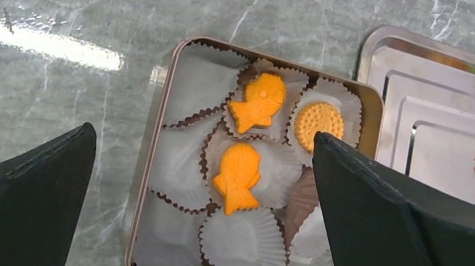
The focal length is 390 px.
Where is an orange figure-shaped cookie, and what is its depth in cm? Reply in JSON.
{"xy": [237, 178], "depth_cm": 31.9}
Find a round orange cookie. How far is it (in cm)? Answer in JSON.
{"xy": [320, 116], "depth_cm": 35.7}
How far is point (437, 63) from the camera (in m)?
0.42
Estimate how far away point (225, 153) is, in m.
0.32
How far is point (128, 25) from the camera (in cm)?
32.4
